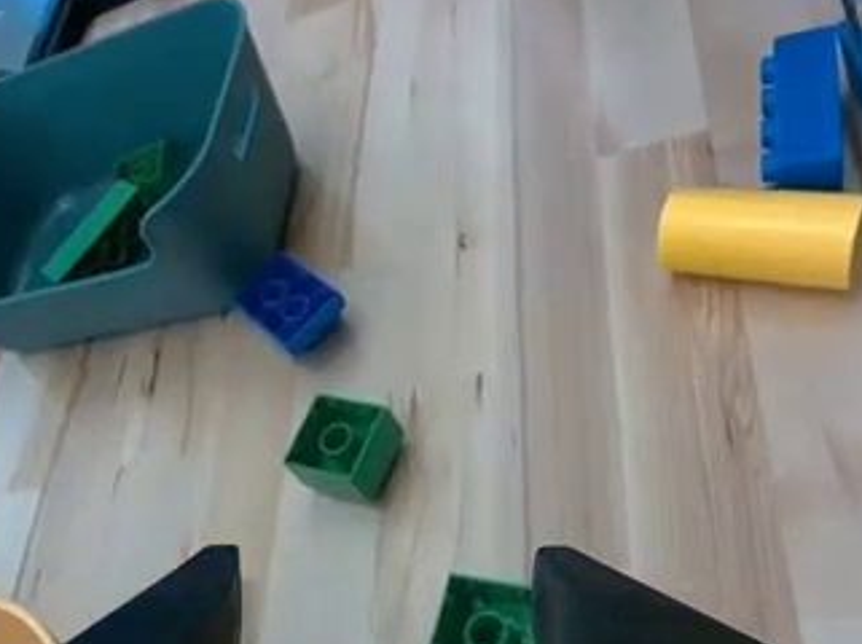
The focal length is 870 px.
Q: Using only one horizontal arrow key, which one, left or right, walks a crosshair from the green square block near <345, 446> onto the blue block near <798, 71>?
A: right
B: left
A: A
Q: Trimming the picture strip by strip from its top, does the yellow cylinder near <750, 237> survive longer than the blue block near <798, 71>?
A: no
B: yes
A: B
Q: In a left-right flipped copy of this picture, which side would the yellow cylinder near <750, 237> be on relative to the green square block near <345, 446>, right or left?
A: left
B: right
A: A
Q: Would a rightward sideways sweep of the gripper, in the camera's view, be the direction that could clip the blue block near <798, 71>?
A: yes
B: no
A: A
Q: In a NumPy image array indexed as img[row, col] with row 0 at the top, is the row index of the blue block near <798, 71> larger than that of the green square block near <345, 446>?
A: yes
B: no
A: B
